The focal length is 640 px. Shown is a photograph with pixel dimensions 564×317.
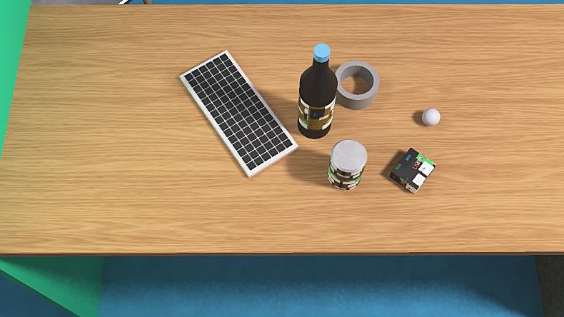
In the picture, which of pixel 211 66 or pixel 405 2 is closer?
pixel 211 66

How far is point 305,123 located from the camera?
136.6 cm

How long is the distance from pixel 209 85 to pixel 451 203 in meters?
0.598

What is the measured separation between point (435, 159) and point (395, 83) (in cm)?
20.5

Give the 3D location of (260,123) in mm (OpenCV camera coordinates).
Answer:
(-47, -79, 1421)

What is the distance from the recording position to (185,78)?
4.820ft

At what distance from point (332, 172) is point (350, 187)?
6.4 centimetres

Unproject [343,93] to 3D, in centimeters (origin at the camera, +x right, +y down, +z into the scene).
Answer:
(13.7, -14.4, 141.5)

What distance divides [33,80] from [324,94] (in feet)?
2.305

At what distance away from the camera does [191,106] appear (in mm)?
1456

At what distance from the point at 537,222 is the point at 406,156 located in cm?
30.6

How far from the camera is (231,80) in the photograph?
4.803 ft

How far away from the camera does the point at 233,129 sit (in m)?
1.414

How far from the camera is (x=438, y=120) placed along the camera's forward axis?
4.635 ft

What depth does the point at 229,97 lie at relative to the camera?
1446 mm

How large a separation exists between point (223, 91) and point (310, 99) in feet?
0.893

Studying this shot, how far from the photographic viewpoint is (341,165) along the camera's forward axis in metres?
1.279

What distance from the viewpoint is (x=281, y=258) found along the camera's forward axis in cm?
223.2

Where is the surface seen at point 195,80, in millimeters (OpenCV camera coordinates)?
(-199, -180, 1464)
